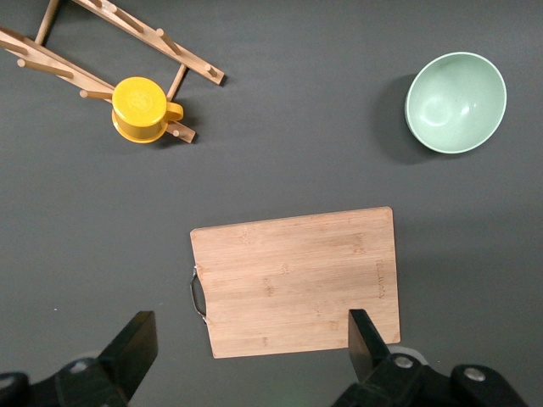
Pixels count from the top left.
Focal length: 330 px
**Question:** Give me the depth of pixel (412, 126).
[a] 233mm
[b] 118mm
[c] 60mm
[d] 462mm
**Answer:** [d]

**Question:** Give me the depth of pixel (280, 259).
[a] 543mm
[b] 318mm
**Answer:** [a]

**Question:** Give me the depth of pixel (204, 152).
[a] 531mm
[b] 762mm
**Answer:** [a]

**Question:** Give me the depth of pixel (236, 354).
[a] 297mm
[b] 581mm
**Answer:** [b]

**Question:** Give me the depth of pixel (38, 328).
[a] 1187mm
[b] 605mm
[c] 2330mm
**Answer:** [b]

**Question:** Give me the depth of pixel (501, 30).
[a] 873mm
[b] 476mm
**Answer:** [b]

